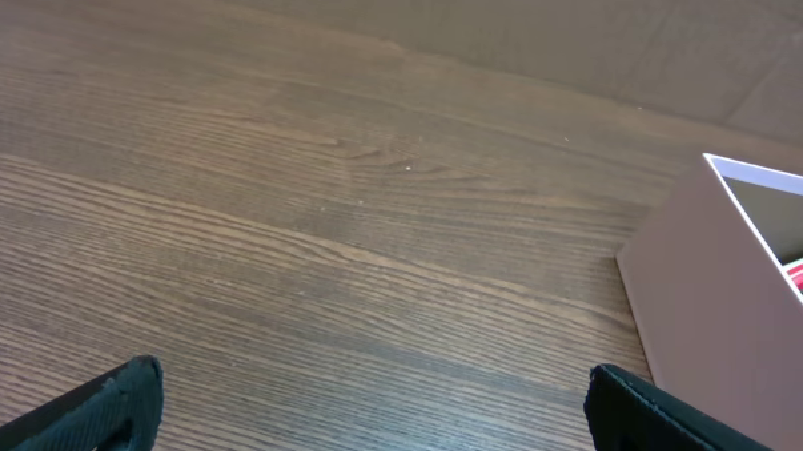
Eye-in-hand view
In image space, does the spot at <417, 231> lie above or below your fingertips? Above
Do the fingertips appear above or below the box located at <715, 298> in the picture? Below
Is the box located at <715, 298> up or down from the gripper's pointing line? Down
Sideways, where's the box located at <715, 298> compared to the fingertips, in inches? Right 7.4 in
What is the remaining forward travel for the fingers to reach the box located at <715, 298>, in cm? 12.8 cm
